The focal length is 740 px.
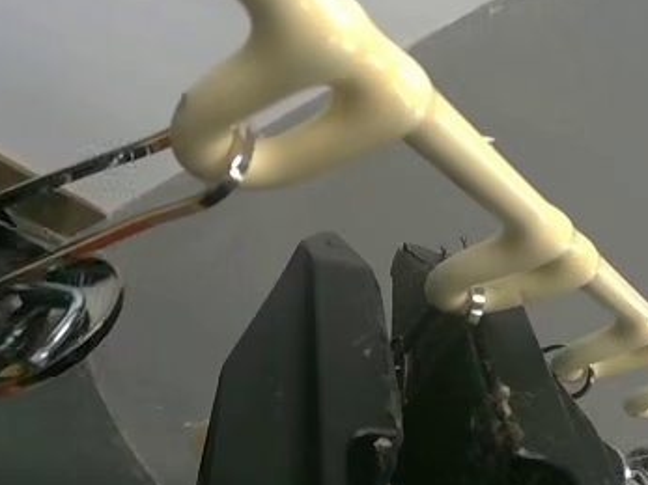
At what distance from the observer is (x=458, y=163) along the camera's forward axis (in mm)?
72

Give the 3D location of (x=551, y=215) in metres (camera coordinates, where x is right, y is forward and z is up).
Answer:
(0.023, 0.076, 0.003)

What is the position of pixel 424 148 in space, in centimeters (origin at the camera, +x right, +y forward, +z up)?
(1.0, 7.1, 0.9)

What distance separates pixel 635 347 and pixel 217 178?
72 millimetres

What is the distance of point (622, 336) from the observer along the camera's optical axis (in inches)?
4.41

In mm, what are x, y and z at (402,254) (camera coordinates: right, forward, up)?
(10, 93, -1)

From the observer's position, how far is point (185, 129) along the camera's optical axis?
0.245ft

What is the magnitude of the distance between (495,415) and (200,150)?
0.125ft

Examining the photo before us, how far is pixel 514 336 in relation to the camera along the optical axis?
76mm

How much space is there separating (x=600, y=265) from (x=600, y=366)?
35 millimetres

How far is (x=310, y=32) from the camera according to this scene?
66 millimetres

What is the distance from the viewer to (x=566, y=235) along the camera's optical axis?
3.01 inches

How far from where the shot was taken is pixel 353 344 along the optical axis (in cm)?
7.0

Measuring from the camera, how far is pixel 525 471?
64 millimetres

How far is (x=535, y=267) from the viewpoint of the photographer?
7.7cm
